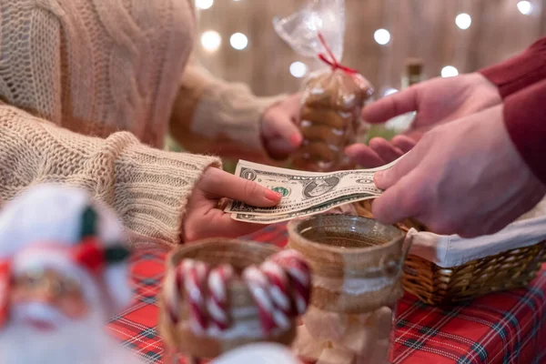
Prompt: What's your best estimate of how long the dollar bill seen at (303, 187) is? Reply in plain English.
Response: Somewhere around 0.147 meters.

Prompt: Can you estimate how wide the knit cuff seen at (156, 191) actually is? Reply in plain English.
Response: It's about 0.081 meters across.

